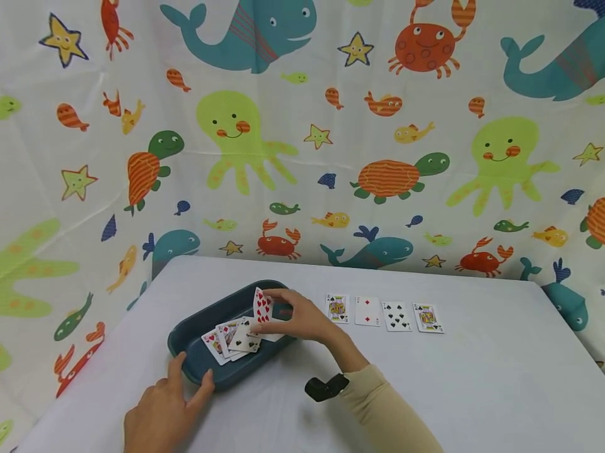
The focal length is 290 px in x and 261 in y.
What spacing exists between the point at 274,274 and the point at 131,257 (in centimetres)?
32.2

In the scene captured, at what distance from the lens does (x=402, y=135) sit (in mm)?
626

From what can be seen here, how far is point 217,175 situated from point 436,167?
531mm

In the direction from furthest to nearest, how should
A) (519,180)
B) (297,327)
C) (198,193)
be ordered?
(198,193)
(519,180)
(297,327)

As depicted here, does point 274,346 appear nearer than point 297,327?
No

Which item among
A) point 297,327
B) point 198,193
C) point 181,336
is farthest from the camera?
point 198,193

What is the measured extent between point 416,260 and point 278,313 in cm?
46.8

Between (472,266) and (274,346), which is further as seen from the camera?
(472,266)

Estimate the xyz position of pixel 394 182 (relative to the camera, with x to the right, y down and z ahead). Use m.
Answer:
(0.226, -0.122, 0.704)

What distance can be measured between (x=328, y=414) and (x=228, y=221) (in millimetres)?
570

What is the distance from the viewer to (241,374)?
561mm

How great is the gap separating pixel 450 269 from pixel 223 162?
718 millimetres

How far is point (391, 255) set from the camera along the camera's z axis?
33.32 inches

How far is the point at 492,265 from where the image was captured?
31.77 inches

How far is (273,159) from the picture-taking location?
728mm

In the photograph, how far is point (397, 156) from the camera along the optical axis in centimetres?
65.6

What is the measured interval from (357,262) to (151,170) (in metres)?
0.587

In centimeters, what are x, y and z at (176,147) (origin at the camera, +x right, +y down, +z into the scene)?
(-28.5, -20.0, 71.7)

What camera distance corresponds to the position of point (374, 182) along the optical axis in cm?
70.7

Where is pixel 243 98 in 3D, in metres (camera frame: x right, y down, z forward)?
(-0.123, -0.306, 0.655)

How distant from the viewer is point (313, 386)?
447mm

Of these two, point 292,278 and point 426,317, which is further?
point 292,278

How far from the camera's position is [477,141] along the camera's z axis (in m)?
0.607
